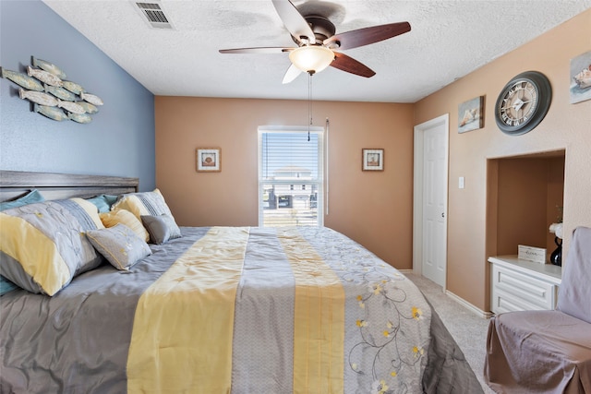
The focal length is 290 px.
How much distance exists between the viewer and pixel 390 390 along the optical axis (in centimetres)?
122

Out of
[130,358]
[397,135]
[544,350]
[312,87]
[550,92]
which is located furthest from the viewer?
[397,135]

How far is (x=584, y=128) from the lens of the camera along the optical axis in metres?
1.87

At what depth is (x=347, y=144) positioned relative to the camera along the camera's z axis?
12.8ft

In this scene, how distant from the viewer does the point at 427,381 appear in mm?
1263

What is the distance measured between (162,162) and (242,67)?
1.69 metres

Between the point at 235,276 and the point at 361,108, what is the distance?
3.14m

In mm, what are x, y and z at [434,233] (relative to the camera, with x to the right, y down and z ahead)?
(1747, 464, 3615)

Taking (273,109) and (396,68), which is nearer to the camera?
(396,68)

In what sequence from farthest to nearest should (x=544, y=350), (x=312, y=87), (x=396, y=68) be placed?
(x=312, y=87)
(x=396, y=68)
(x=544, y=350)

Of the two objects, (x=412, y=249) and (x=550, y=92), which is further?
(x=412, y=249)

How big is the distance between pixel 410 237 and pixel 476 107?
1890 mm

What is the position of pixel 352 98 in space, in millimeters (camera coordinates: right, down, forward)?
(734, -1277, 3715)

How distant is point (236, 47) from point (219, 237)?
1.59 m

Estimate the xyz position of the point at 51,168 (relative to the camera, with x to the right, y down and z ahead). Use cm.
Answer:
(-161, -19, 189)

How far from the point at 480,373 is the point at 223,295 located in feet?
5.95

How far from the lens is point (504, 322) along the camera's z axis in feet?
5.52

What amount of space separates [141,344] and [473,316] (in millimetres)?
2838

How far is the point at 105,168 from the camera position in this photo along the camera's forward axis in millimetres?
2547

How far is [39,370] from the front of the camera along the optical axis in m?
1.15

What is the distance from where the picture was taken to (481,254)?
277cm

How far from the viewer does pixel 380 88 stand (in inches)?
131

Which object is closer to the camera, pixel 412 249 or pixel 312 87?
pixel 312 87
